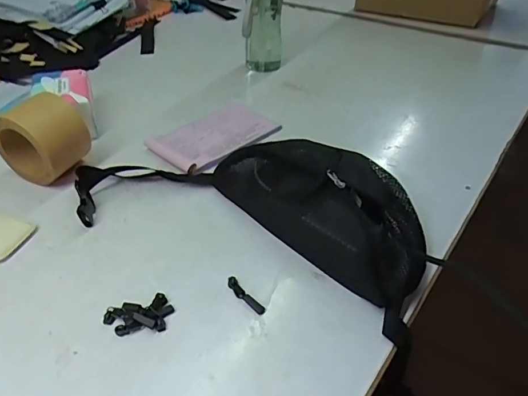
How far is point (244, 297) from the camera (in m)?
0.437
